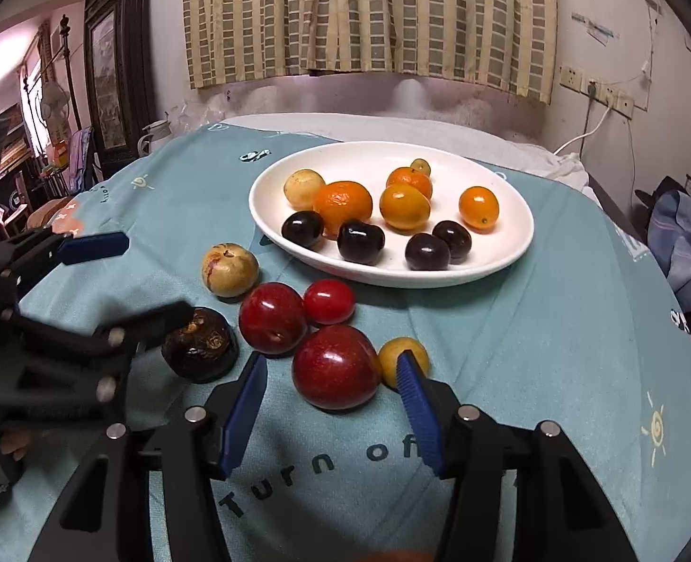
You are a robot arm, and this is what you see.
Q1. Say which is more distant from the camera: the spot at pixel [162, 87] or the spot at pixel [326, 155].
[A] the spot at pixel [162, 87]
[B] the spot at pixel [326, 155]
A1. [A]

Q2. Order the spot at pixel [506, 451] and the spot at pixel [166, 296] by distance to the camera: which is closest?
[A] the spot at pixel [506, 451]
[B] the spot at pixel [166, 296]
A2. [A]

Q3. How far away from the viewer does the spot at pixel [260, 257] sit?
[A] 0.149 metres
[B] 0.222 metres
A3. [B]

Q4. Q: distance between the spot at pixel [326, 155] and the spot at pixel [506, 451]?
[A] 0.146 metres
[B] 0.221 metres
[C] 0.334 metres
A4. [C]

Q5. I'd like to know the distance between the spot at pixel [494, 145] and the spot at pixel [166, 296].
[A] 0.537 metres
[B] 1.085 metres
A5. [A]

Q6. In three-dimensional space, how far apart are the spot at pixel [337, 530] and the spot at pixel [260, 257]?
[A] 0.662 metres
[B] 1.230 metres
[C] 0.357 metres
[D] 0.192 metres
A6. [D]

